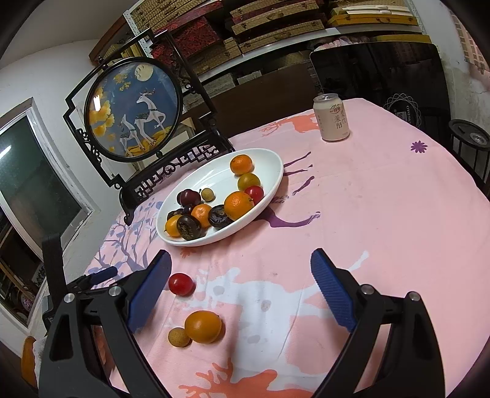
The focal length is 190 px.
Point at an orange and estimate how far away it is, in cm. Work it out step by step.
Pixel: (239, 203)
Edge pixels: (225, 212), (249, 195)
Size in the image = sqrt((249 - 225)^2 + (212 - 195)^2) = 29 px
Actual size ≈ 3.8 cm
Distance from the camera = focal length * actual size / size in the image = 190 * 3.8 / 29 = 24.9 cm
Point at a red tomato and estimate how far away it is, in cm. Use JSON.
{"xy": [181, 285], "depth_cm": 20.9}
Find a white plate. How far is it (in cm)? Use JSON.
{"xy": [215, 176], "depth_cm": 42.2}
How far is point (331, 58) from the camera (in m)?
0.695
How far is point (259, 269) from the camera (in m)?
0.205
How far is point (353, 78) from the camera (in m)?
1.650
